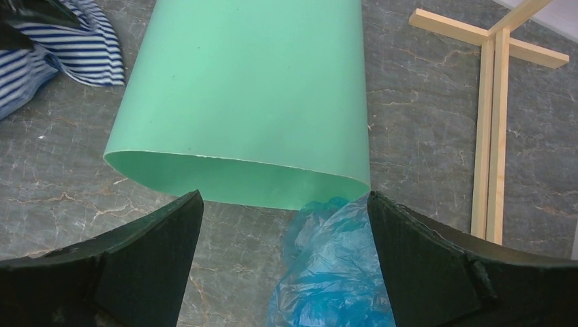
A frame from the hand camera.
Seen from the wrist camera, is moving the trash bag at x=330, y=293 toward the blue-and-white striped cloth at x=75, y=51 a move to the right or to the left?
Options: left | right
left
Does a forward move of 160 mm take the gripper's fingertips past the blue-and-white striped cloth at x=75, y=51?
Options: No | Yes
No
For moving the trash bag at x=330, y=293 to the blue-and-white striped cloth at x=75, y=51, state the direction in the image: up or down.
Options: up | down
up
